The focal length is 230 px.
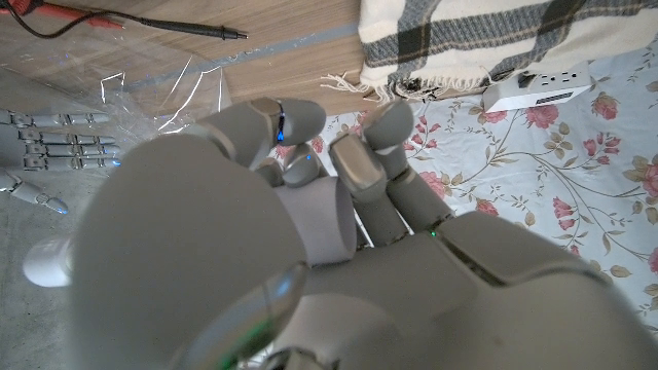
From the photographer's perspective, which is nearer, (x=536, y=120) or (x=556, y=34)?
(x=556, y=34)

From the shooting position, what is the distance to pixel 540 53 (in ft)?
1.00

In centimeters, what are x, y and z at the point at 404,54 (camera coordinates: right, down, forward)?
(10.4, -16.0, 29.4)

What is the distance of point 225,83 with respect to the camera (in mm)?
432

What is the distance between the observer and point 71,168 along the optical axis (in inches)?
15.61

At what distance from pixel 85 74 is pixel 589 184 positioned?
91.8cm

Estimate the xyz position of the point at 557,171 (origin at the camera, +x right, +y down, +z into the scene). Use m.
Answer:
(0.452, -0.035, 0.442)

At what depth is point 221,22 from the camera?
29.2 cm

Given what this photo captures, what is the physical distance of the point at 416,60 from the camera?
0.30 metres

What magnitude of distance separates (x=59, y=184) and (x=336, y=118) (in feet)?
3.19

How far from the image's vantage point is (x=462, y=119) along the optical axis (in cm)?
50.1

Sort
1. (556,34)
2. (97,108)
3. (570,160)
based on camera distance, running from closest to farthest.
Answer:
1. (556,34)
2. (570,160)
3. (97,108)

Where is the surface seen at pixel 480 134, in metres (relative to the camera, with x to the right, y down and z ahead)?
(0.334, -0.111, 0.487)

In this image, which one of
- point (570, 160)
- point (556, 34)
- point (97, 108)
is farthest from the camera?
point (97, 108)

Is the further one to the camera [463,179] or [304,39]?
[463,179]

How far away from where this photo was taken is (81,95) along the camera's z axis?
1.476 ft

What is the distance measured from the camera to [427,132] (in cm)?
52.0

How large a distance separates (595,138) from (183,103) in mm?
810

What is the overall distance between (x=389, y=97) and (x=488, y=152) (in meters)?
0.24

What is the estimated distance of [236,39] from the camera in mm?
323

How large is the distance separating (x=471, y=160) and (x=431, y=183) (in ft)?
0.30

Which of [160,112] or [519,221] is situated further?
[160,112]

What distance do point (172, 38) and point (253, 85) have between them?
145 millimetres
